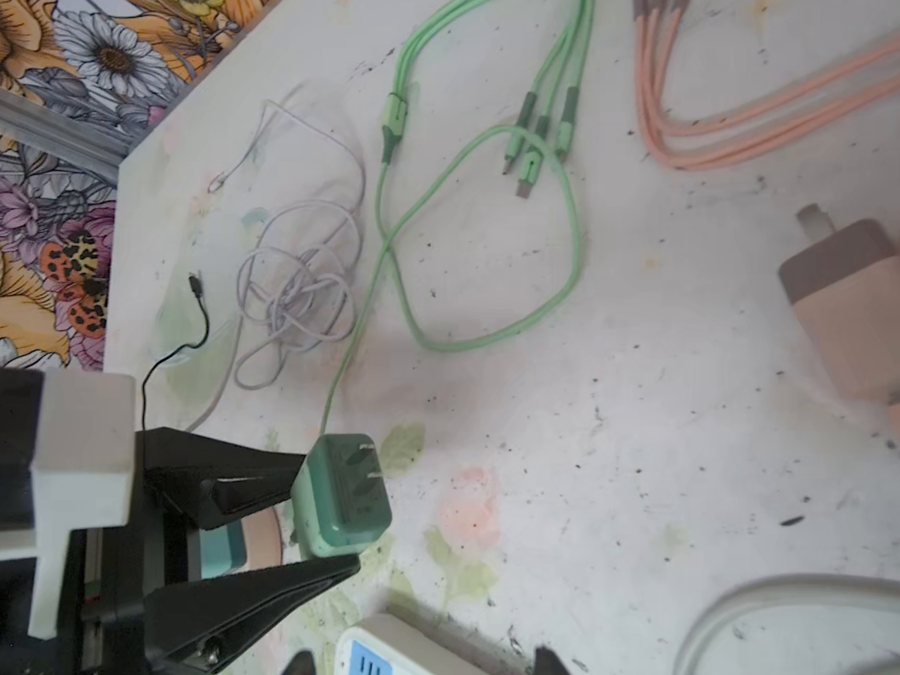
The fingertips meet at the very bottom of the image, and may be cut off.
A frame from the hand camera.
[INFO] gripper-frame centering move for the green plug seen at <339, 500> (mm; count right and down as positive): -35, 29
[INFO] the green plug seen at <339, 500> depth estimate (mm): 188
